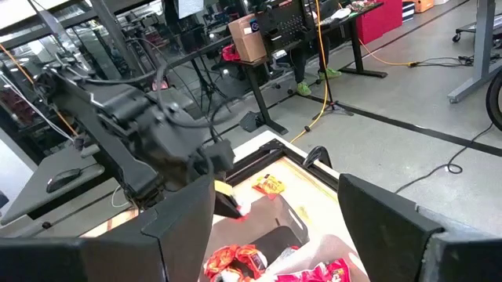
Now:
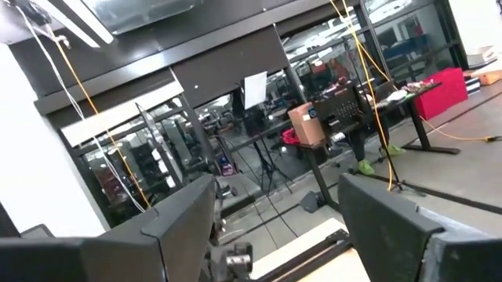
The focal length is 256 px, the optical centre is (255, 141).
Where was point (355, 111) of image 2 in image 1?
[299, 27]
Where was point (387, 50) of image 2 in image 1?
out of view
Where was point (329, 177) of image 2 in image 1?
[269, 98]
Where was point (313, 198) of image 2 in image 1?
[252, 118]
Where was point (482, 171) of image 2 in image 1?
[401, 93]
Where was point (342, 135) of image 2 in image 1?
[283, 53]
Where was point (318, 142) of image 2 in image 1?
[258, 59]
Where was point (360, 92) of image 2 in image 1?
[305, 6]
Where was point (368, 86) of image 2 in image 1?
[314, 1]
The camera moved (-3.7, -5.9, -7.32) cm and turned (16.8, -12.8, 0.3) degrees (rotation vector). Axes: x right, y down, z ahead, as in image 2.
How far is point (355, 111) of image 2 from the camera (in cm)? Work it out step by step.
Match in image 1: (299, 27)
Lens distortion: small
With the camera's turn undone = (299, 27) rotated by (-16.8, 12.8, -0.3) degrees = (355, 104)
Shift in y = 104 - 111 = -7 px, too small to triangulate
Depth by eye: about 240.5 cm
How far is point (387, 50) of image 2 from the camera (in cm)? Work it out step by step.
Match in image 1: out of view, so can't triangulate
Depth by eye: about 415.5 cm
